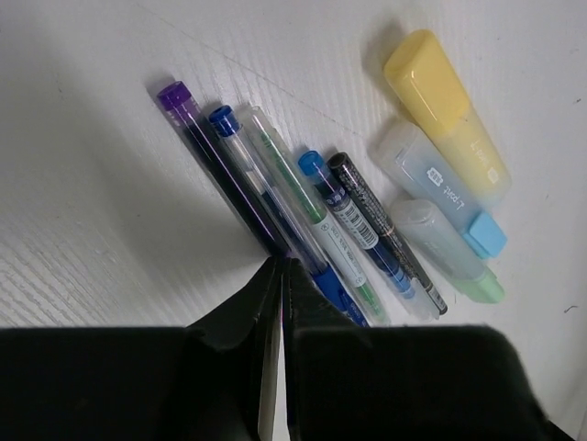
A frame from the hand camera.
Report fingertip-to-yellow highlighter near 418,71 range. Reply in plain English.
Around 92 millimeters to the yellow highlighter near 418,71.
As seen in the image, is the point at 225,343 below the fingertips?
Yes.
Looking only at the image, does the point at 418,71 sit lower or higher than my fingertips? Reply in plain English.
In the image, the point at 418,71 appears higher than the fingertips.
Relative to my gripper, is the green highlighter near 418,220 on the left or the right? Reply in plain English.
Confirmed: right.
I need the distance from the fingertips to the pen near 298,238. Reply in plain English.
13 millimeters from the fingertips.
